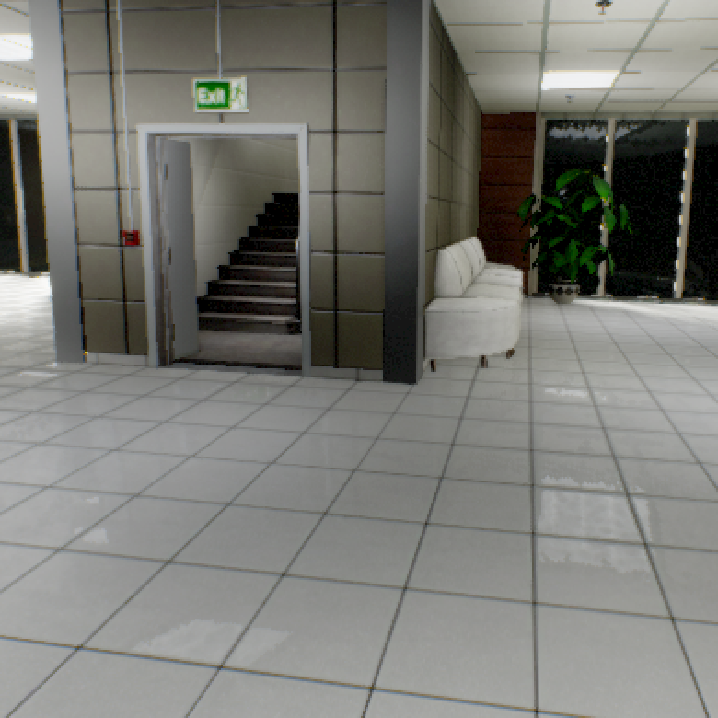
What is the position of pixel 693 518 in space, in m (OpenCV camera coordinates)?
(1.65, 0.78, 2.78)

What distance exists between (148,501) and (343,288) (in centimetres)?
250

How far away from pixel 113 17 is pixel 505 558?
5314mm

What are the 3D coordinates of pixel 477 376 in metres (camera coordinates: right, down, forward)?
(1.11, 0.14, 5.32)

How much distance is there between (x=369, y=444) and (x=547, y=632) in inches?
73.8

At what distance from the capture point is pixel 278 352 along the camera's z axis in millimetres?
6319

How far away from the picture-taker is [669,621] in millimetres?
2110

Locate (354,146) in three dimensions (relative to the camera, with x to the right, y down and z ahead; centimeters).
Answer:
(-2, -178, 480)

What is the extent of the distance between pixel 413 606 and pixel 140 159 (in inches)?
180

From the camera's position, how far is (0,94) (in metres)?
10.5

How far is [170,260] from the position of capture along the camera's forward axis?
5.75 m

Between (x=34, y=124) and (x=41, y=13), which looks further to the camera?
(x=34, y=124)

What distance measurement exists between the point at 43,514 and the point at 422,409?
2406 millimetres

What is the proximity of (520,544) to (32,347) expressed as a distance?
19.1 feet

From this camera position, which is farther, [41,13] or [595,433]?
[41,13]

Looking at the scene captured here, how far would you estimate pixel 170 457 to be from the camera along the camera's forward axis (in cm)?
374

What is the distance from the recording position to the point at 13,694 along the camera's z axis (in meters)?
2.03

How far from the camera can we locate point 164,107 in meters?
5.18

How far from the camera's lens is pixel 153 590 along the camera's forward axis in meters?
2.49

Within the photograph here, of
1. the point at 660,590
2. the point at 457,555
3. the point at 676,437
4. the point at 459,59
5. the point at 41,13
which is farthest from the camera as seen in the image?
the point at 459,59

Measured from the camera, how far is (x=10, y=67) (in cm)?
834

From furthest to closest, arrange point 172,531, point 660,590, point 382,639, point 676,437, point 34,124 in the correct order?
point 34,124 > point 676,437 > point 172,531 > point 660,590 > point 382,639

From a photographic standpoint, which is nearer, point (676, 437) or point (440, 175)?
point (676, 437)
